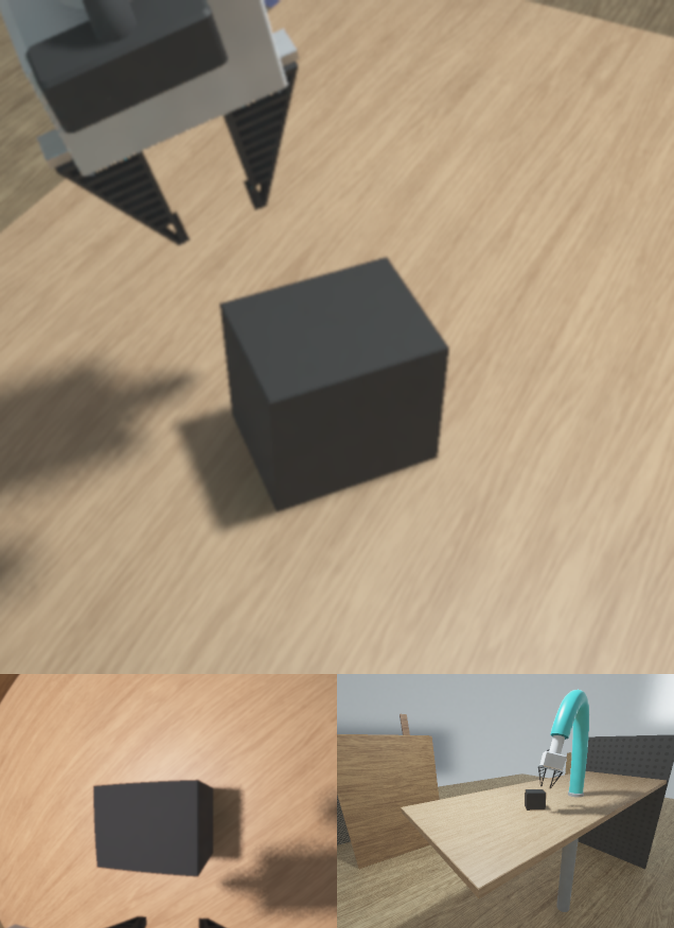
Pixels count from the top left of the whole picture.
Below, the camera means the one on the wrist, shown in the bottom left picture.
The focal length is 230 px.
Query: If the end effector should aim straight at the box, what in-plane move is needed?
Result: 0.6 in to the left, 2.5 in up
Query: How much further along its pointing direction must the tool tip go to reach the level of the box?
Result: around 1.0 in
